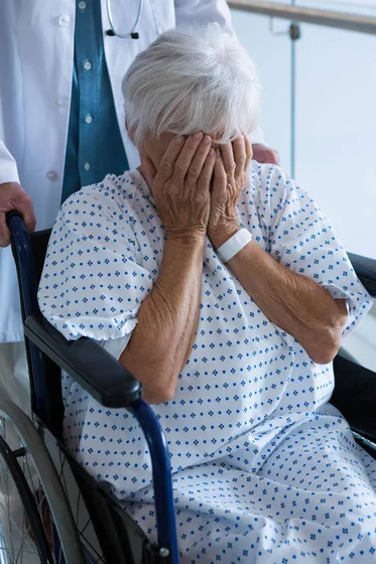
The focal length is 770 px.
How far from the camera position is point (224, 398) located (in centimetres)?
142

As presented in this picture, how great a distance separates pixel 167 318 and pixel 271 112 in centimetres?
220

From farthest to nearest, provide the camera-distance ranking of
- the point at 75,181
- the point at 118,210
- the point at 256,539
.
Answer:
1. the point at 75,181
2. the point at 118,210
3. the point at 256,539

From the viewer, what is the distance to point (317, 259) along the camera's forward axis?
1.53 metres

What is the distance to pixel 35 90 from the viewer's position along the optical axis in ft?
5.70

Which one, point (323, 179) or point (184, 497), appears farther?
point (323, 179)

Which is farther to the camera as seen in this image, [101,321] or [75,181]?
[75,181]

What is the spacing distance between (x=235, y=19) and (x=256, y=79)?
1.93 metres

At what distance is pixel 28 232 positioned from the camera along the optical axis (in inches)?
60.8

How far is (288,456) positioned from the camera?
1477mm

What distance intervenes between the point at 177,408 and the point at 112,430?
13 cm

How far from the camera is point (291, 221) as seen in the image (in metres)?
1.58

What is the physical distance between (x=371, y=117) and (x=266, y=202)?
5.38 ft

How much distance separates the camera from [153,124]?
1430mm

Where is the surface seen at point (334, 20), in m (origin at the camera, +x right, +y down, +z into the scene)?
(0.51, -0.92, 2.68)

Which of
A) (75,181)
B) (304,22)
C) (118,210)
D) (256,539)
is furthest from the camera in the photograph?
(304,22)

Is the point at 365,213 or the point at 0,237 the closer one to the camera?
the point at 0,237

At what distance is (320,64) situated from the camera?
3143 mm

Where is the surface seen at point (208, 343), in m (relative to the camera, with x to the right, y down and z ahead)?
(0.04, 0.12, 1.44)

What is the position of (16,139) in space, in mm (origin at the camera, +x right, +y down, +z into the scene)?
(-401, -334, 1791)

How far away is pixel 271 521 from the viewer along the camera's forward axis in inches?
51.0

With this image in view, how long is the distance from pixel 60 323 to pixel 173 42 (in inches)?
22.8

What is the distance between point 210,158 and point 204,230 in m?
0.15
